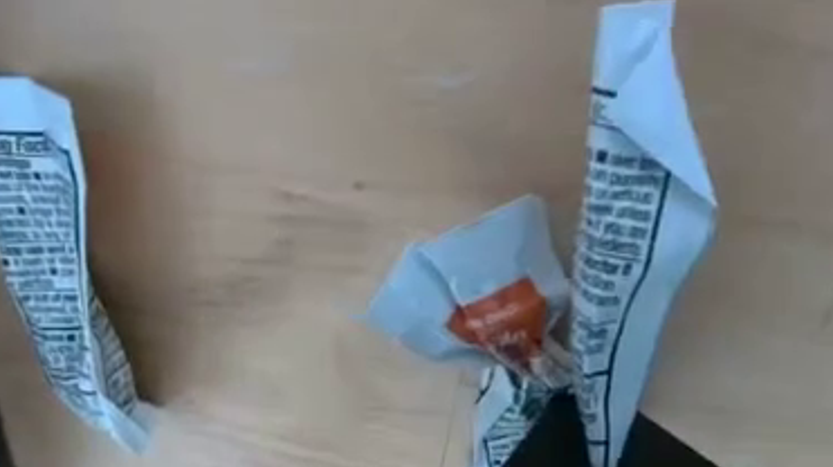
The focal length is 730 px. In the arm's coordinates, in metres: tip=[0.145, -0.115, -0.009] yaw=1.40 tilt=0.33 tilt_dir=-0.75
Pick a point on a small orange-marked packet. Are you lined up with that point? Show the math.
Small orange-marked packet: pixel (522, 358)
Going straight down, the gripper lands at: (583, 422)
Gap right in the image ≈ -0.008 m
Gap up in the image ≈ 0.018 m
Image right, in the arm's axes = (cos(yaw), sin(yaw)) = (cos(1.40), sin(1.40)) = (0.170, 0.985)
Image up, in the arm's axes = (-sin(yaw), cos(yaw)) = (-0.985, 0.170)
Move = gap right * image right + gap up * image up = -0.008 * (0.170, 0.985) + 0.018 * (-0.985, 0.170) = (-0.019, -0.005) m
New position = tip + move = (0.145, -0.115) + (-0.019, -0.005) = (0.126, -0.120) m
Length of the move = sqrt((-0.019)^2 + (-0.005)^2) = 0.01965 m
Lined up (within 0.02 m)? 0.01965 < 0.02, so yes
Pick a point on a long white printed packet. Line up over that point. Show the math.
Long white printed packet: pixel (643, 221)
Going straight down, the gripper lands at: (583, 422)
Gap right in the image ≈ 0.006 m
Gap up in the image ≈ 0.042 m
Image right, in the arm's axes = (cos(yaw), sin(yaw)) = (cos(1.40), sin(1.40)) = (0.170, 0.985)
Image up, in the arm's axes = (-sin(yaw), cos(yaw)) = (-0.985, 0.170)
Move = gap right * image right + gap up * image up = 0.006 * (0.170, 0.985) + 0.042 * (-0.985, 0.170) = (-0.040, 0.013) m
New position = tip + move = (0.145, -0.115) + (-0.040, 0.013) = (0.105, -0.102) m
Length of the move = sqrt((-0.040)^2 + 0.013^2) = 0.042 m
Lined up already (within 0.02 m)? 0.042 >= 0.02, so no
